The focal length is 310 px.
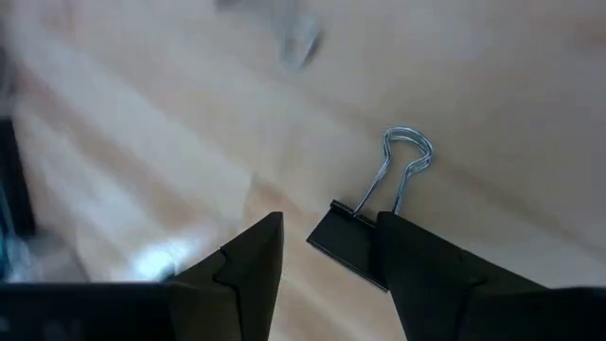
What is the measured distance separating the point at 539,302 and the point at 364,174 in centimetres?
5.7

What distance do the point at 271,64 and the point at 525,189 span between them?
0.078 m

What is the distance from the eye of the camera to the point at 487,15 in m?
0.066

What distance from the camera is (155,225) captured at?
167 mm

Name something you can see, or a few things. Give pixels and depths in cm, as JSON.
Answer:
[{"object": "binder clip", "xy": [365, 227], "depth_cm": 10.3}]

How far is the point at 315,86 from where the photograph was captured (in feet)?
0.302

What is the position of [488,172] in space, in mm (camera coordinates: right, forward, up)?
(46, 77, 0)

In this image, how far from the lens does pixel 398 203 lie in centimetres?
9.1

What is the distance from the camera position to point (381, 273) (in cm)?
9.9

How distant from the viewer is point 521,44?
6.5 cm

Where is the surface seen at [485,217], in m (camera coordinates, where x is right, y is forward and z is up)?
(0.048, 0.081, -0.012)

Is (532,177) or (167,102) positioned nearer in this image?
(532,177)

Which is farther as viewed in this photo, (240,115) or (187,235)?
(187,235)

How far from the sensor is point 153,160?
0.147m

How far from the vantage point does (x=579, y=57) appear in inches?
2.41

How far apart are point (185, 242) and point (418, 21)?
0.468ft

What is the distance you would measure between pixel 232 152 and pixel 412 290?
0.078m

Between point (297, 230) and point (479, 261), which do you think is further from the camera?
point (297, 230)
